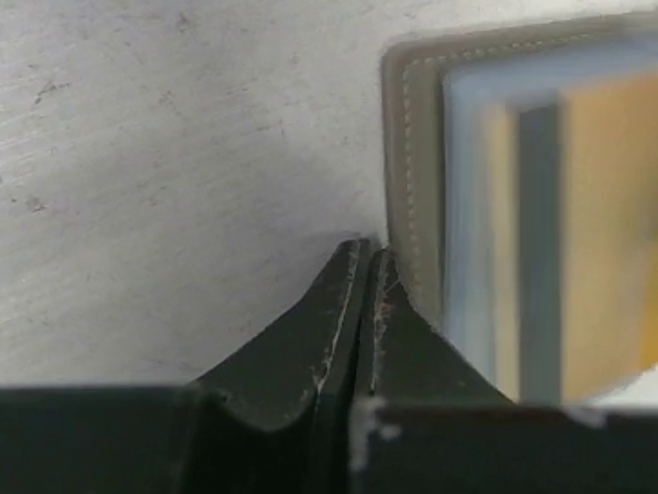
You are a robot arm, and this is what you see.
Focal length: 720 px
> distance from camera to pixel x=426, y=284? Roughly is fine.
About 16 centimeters
> Tell me the distance from the viewpoint to pixel x=126, y=88. Roughly is fine.
About 12 centimeters
> What's the z-distance of pixel x=242, y=126 from the camera? Roughly is fine.
About 13 centimeters
> In this picture, how far from the camera is pixel x=375, y=109? Roughly is fine.
About 14 centimeters
